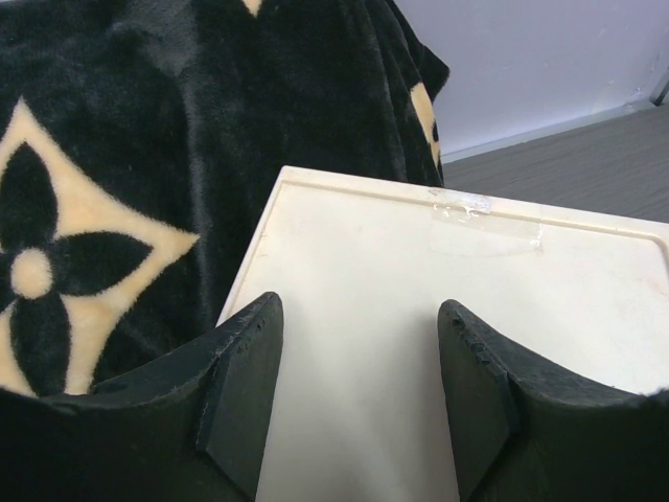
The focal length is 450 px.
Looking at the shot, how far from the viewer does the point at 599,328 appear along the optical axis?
0.144 metres

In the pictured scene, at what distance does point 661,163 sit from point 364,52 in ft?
1.704

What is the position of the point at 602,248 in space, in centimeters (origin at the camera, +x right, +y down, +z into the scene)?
(10.2, -0.1, 16.4)

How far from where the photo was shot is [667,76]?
64.5cm

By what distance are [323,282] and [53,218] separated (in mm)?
133

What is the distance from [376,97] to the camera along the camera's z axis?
0.860ft

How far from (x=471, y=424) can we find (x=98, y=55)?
0.244 m

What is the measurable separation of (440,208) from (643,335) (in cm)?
8.3

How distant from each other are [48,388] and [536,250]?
21.7cm

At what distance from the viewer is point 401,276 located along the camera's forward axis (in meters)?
0.160

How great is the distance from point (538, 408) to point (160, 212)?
19.8 cm

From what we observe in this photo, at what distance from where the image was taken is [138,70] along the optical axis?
233mm

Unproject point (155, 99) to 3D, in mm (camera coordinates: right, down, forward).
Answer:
(-88, -74, 229)

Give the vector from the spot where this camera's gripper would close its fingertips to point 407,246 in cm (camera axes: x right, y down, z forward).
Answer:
(2.0, -2.1, 1.9)

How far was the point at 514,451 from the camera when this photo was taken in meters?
0.071

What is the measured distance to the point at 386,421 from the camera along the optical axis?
0.435ft

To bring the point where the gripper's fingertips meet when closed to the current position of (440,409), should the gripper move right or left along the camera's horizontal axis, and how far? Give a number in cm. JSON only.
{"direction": "right", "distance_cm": 2.4}

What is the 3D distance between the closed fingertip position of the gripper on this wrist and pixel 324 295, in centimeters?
1.4

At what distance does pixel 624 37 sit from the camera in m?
0.552

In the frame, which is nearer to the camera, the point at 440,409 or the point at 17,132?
the point at 440,409

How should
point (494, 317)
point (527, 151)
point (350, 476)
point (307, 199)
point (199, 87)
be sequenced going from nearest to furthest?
point (350, 476)
point (494, 317)
point (307, 199)
point (199, 87)
point (527, 151)

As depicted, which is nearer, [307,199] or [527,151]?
[307,199]

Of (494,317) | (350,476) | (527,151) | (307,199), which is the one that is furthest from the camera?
(527,151)

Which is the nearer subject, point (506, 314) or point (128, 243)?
point (506, 314)

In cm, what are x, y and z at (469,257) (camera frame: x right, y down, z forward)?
(5.0, 0.3, 16.4)

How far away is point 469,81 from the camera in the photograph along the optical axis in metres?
0.511

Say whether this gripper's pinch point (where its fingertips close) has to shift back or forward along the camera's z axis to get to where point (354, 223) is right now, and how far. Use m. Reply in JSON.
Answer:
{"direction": "forward", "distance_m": 0.026}
